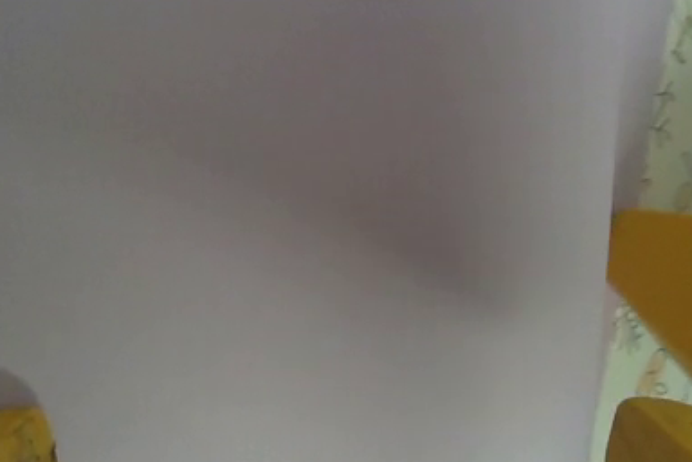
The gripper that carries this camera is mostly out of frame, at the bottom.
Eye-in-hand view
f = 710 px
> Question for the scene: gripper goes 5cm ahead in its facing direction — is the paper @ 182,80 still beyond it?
No
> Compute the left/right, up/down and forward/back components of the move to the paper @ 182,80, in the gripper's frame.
Left by 2.0cm; up by 4.2cm; forward by 2.2cm
